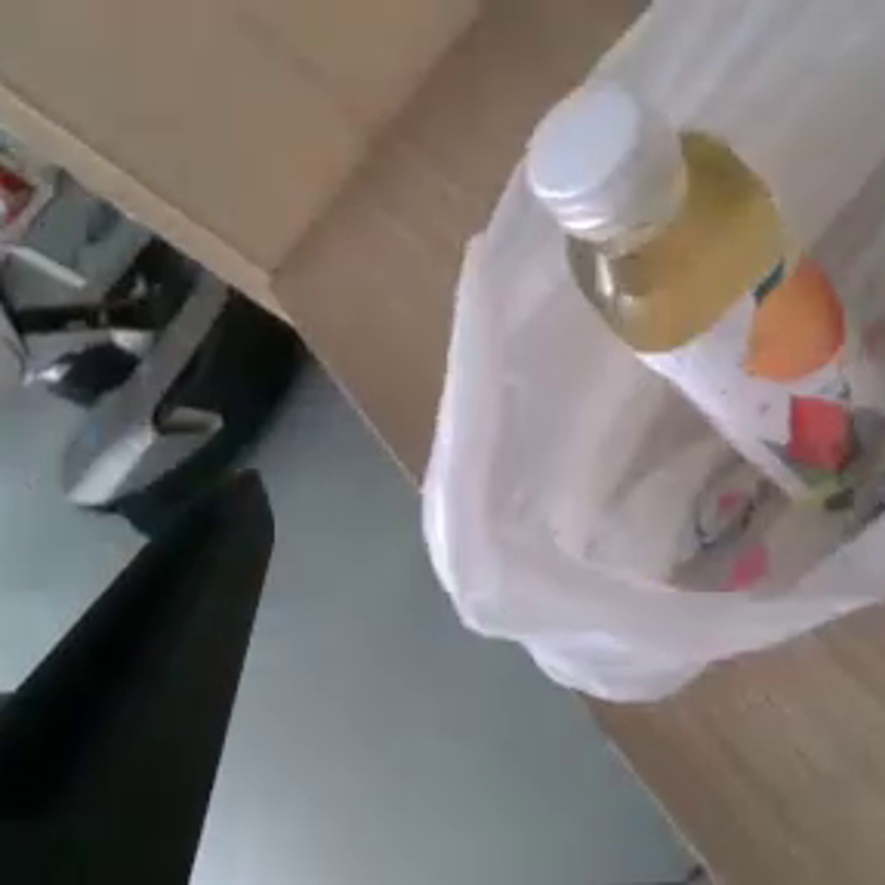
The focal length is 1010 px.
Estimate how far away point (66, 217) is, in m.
2.649
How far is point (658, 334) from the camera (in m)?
0.290
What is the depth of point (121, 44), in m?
0.565
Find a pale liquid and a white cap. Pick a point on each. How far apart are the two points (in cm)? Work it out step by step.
Pale liquid: pixel (661, 279), depth ~ 27.9 cm
White cap: pixel (605, 164), depth ~ 25.3 cm
Offset across the image ~ 2.7 cm
Depth offset = 27.9 - 25.3 = 2.6 cm
Distance = sqrt(offset across the image**2 + depth offset**2) = sqrt(2.7**2 + 2.6**2) = 3.7 cm
